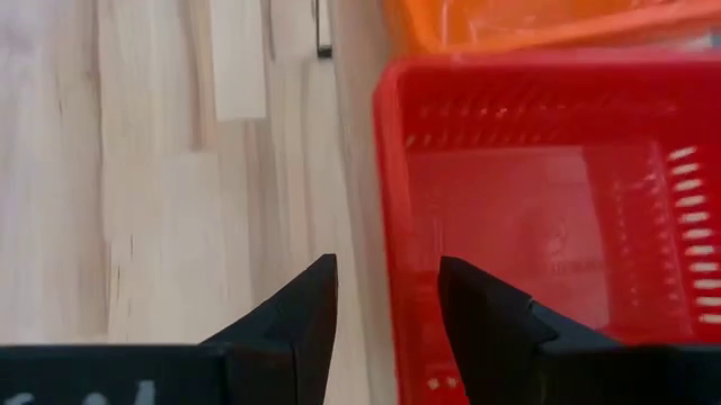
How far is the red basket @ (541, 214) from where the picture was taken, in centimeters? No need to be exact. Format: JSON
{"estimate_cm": 18}
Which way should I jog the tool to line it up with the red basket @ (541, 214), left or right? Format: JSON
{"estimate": "right"}
